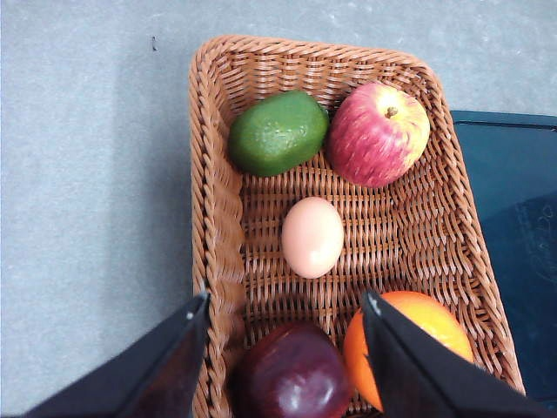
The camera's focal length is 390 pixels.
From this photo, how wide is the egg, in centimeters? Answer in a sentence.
The width across the egg works out to 4.4 centimeters.
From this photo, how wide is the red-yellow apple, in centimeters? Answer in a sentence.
The width across the red-yellow apple works out to 6.9 centimeters.
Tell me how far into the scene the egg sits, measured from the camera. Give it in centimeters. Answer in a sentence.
From the viewpoint of this photo, the egg is 26.7 centimeters away.
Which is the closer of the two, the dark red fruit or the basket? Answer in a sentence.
Between the dark red fruit and the basket, the lens is nearest to the dark red fruit.
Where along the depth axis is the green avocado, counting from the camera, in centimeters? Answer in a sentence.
The green avocado appears at a camera distance of 27.0 centimeters.
